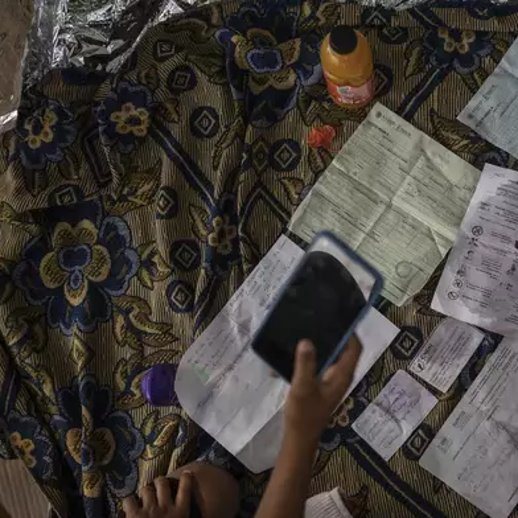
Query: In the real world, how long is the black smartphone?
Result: 0.17 m
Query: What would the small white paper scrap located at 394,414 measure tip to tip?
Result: 0.10 m
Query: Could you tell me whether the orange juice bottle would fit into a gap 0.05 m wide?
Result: no
